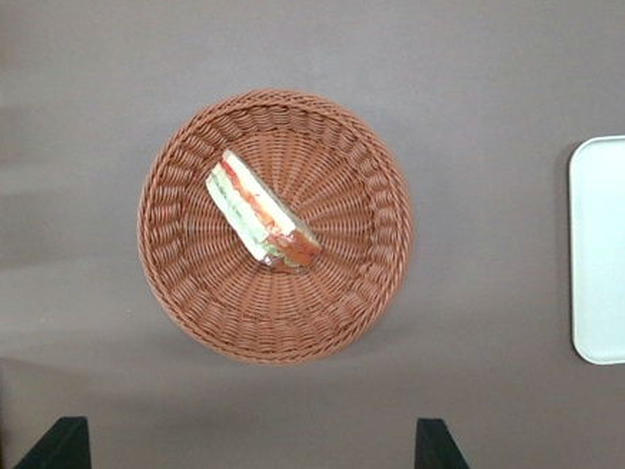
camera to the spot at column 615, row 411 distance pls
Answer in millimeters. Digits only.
668
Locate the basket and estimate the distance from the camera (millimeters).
column 180, row 286, 619 millimeters
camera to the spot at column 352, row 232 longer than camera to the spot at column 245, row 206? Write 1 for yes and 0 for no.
1
